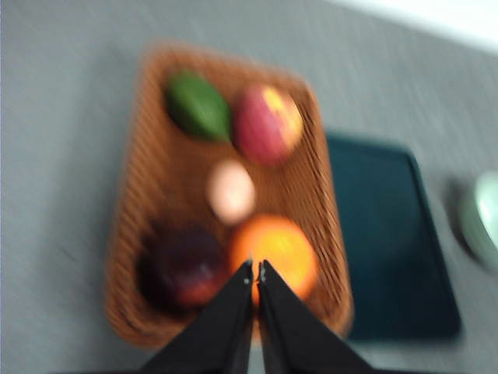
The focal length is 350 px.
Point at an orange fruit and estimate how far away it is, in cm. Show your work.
Location: (272, 238)
Opposite edges: (233, 235), (317, 268)
Span in the image = √((317 - 233)² + (268 - 235)²) = 90 px
Physical span ≈ 8.0 cm
Depth = focal length · physical span / span in the image = 350 · 8.0 / 90 = 31.1 cm
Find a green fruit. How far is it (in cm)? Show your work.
Location: (198, 108)
Opposite edges: (170, 80), (229, 139)
Span in the image = √((229 - 170)² + (139 - 80)²) = 83 px
Physical span ≈ 8.4 cm
Depth = focal length · physical span / span in the image = 350 · 8.4 / 83 = 35.4 cm
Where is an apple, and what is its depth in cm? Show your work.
Location: (267, 120)
Opposite edges: (255, 160), (280, 91)
Span in the image = √((280 - 255)² + (160 - 91)²) = 73 px
Physical span ≈ 8.1 cm
Depth = focal length · physical span / span in the image = 350 · 8.1 / 73 = 38.8 cm
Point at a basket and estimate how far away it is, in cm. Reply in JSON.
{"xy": [168, 164], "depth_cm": 36.6}
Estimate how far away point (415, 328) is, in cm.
39.3
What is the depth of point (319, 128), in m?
0.399
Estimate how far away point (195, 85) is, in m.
0.356
